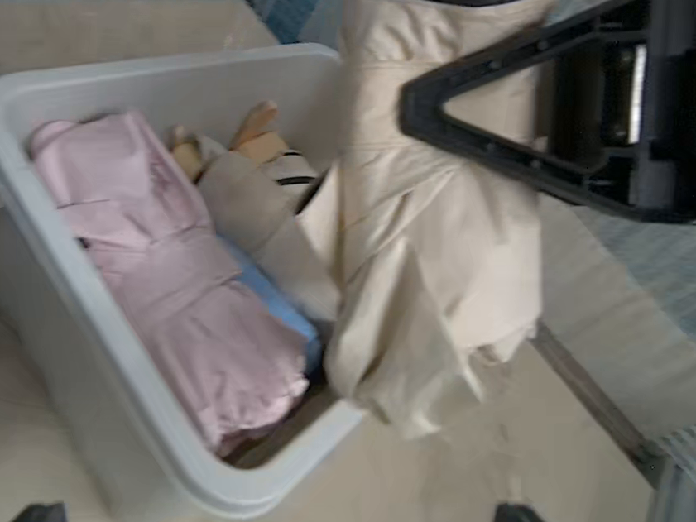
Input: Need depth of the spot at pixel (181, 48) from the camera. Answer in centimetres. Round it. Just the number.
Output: 58
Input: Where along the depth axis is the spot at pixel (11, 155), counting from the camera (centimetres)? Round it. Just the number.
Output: 22
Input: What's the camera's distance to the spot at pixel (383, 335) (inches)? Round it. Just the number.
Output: 8
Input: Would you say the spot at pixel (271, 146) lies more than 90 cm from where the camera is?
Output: No.
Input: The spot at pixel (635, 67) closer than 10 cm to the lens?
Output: No.
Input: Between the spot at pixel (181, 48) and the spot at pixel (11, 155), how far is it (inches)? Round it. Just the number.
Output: 16
